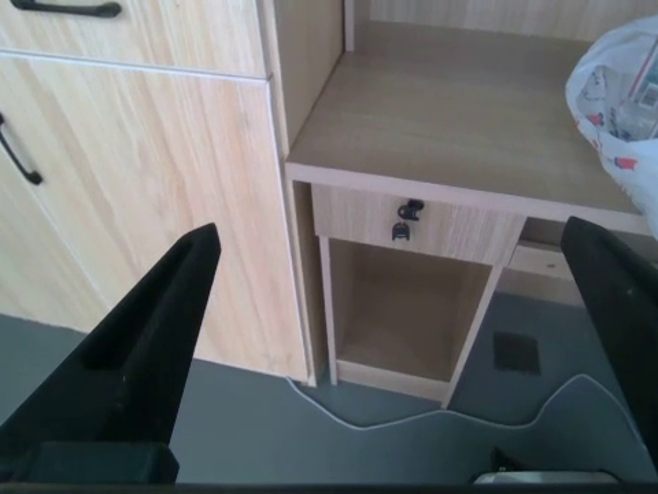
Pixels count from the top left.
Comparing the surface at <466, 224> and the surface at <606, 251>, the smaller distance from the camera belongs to the surface at <606, 251>.
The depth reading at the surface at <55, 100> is 0.570 metres.
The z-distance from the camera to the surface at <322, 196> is 0.580 metres.
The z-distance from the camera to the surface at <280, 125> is 0.526 metres.
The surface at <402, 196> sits 0.543 metres from the camera.
